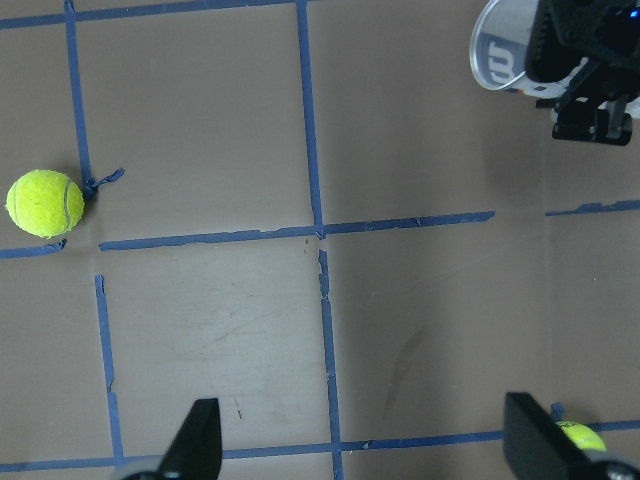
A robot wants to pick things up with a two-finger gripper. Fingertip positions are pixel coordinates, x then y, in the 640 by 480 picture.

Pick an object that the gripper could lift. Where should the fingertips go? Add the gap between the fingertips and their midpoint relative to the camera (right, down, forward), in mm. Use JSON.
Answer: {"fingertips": [[47, 159], [51, 246]], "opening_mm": 86, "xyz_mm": [-273, -36, 458]}

